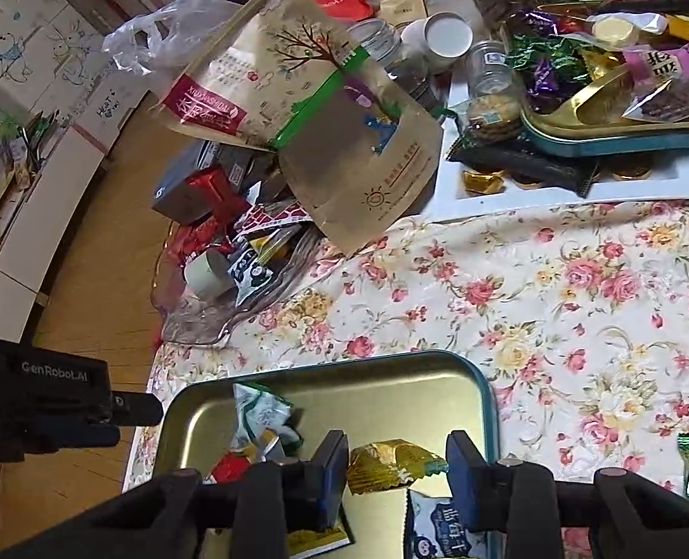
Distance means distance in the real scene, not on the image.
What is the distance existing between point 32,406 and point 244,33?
0.345 metres

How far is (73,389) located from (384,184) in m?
0.301

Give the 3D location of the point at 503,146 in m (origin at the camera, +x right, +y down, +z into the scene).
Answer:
(0.131, -0.115, 0.374)

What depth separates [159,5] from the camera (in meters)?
1.963

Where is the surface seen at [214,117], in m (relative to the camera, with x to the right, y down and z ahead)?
(-0.109, -0.135, 0.367)

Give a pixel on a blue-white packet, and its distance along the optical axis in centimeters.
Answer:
(438, 528), 25.7 centimeters

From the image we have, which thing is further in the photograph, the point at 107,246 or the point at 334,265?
the point at 107,246

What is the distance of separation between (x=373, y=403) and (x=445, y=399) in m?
0.058

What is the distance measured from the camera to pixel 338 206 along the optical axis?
40.7 centimetres

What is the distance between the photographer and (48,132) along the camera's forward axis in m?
1.739

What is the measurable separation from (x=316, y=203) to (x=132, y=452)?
0.344m

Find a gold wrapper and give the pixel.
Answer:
(388, 466)

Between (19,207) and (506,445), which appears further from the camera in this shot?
(19,207)

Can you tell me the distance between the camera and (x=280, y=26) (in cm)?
38.1

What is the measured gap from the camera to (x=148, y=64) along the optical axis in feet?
1.300

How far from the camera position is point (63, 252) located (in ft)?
5.952

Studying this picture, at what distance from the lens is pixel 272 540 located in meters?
0.064

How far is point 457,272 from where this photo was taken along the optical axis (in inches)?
14.53

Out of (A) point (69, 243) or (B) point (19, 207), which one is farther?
(A) point (69, 243)
